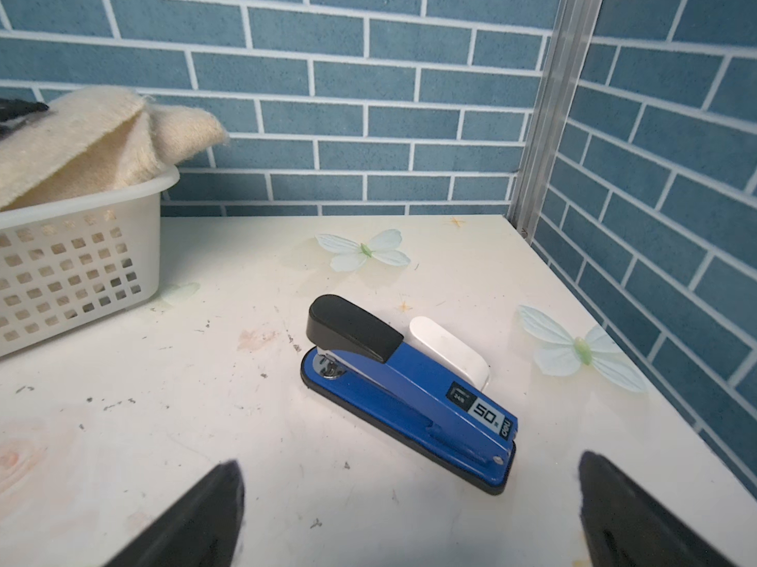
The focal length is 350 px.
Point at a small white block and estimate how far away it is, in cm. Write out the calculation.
Location: (447, 351)
Opposite edges: (409, 324), (489, 377)
Apparent size = √((489 − 409)² + (377 − 324)²) = 96 px
Real size ≈ 6.3 cm
Distance from the camera = focal length × real size ÷ apparent size = 350 × 6.3 ÷ 96 = 23.0 cm
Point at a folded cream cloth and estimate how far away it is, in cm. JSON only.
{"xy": [62, 136], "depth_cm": 23.8}
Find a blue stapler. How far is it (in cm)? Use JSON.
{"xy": [410, 387], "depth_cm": 20.0}
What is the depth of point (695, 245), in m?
0.29
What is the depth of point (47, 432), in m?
0.20
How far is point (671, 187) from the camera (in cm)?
31.0
